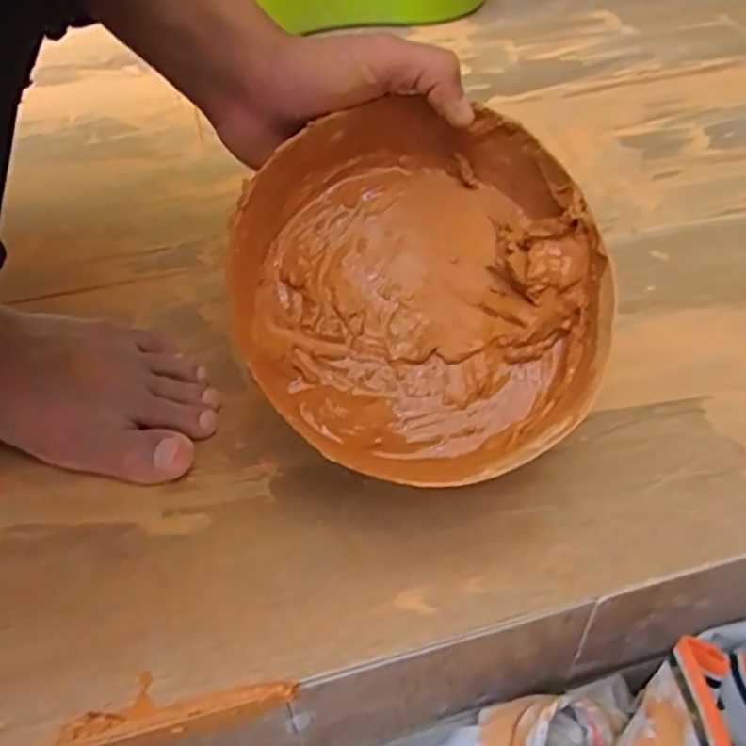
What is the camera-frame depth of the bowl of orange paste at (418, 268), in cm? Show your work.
Edge pixels: (418, 97), (418, 485)
Physical size across the line of sight ≈ 20.0 cm
Size in pixels = 485 - 97 = 388 px
Focal length ≈ 710 px
Depth = focal length × physical size / size in pixels = 710 × 20.0 / 388 = 36.6 cm
